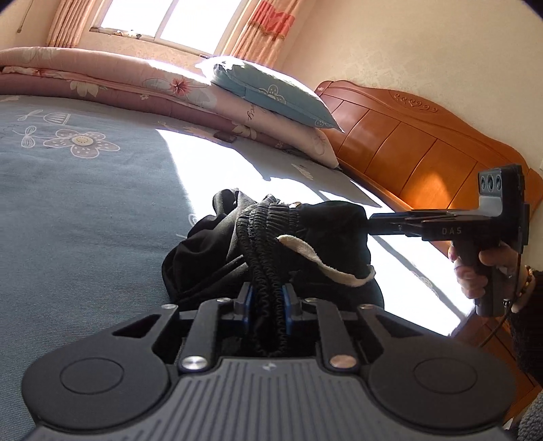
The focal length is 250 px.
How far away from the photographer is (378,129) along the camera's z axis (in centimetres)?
131.4

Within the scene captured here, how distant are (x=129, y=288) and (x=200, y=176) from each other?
1.071ft

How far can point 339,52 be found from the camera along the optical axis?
1719 mm

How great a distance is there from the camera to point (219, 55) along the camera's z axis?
2.107 meters

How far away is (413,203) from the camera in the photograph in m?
1.064

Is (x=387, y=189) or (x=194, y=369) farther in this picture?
(x=387, y=189)

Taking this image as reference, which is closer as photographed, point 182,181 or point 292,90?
point 182,181

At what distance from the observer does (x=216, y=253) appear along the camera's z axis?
21.1 centimetres

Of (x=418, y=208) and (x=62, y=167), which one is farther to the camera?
(x=418, y=208)

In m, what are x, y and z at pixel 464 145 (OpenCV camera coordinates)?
(0.964, -0.413, 0.921)

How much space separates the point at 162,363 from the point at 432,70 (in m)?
1.808

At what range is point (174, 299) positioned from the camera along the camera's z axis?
0.208m

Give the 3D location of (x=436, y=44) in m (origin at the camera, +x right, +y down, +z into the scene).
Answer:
(1.101, -1.221, 1.045)

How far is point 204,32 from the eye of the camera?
1922 millimetres

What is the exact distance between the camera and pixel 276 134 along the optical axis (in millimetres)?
1124

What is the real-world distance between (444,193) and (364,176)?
468 mm

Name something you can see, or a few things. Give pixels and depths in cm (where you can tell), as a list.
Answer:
- window (166, 20)
- wooden headboard (407, 156): 113.7 cm
- black clothes (305, 231): 17.9 cm
- blue pillow (271, 91): 98.7 cm
- folded quilt (101, 74): 65.9 cm
- bed (85, 203): 26.3 cm

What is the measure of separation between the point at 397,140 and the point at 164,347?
145.1cm
